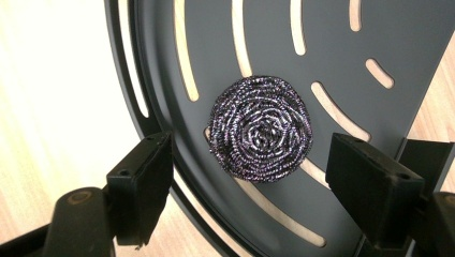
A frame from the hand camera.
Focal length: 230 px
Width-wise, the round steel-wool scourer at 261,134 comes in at 56 mm.
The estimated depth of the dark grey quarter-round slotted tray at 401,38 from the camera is 160 mm.
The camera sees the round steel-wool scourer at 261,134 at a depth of 126 mm.
